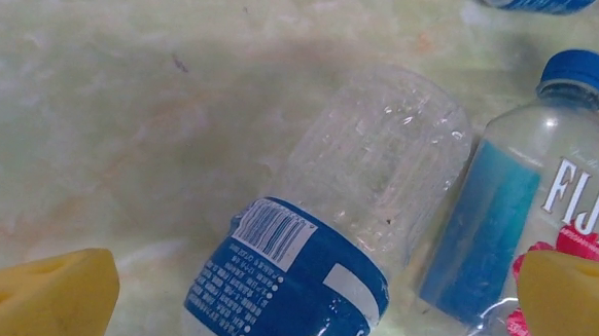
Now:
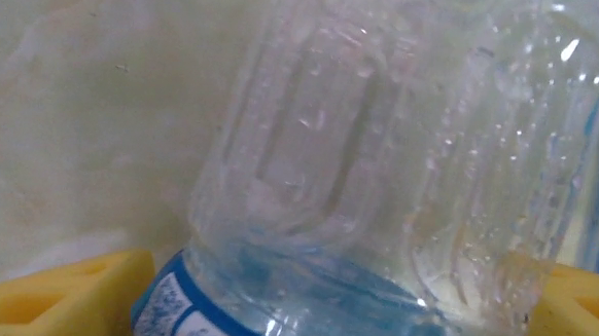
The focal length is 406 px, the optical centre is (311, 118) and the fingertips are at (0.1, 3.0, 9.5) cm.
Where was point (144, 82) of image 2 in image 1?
[201, 154]
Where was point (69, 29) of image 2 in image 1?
[163, 125]
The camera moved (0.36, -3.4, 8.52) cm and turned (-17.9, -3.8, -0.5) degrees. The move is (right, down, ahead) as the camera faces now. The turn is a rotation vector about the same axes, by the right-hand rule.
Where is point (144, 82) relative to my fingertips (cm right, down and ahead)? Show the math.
In image 1: (201, 154)
Lens distortion: small
With the camera's turn undone = (201, 154) rotated by (17.9, 3.8, 0.5) degrees = (228, 25)
Disparity in x = 228 - 144 = 84 px
Pixels from centre = 228 - 311 = -83 px
Depth = (focal length * move right - pixels from centre * move ahead) / disparity = (406 * 0.36 - (-83) * 8.52) / 84 = (146.16 - (-707.16)) / 84 = 853.32 / 84 = 10.2 cm
Right of the camera = (x - centre x) * depth / focal length = (144 - 311) * 10.2 / 406 = -4.2 cm
Down from the camera = (y - centre y) * depth / focal length = (82 - 118) * 10.2 / 406 = -0.9 cm
From the fingertips = (right, down, depth) - fingertips = (-4.2, -0.9, 10.2) - (0.1, 3.0, 9.5) = (-4.3, -3.9, 0.7) cm
Would closing now pinch that exact spot? no
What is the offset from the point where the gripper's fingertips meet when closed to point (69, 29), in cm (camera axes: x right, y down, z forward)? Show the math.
In image 1: (163, 125)
Lens distortion: small
With the camera's turn undone = (163, 125) rotated by (17.9, 3.8, 0.5) degrees = (188, -5)
Disparity in x = 188 - 69 = 119 px
Pixels from centre = 188 - 311 = -123 px
Depth = (focal length * move right - pixels from centre * move ahead) / disparity = (406 * 0.36 - (-123) * 8.52) / 119 = (146.16 - (-1047.96)) / 119 = 1194.12 / 119 = 10.0 cm
Right of the camera = (x - centre x) * depth / focal length = (69 - 311) * 10.0 / 406 = -6.0 cm
Down from the camera = (y - centre y) * depth / focal length = (29 - 118) * 10.0 / 406 = -2.2 cm
From the fingertips = (right, down, depth) - fingertips = (-6.0, -2.2, 10.0) - (0.1, 3.0, 9.5) = (-6.1, -5.2, 0.5) cm
Would closing now pinch that exact spot? no
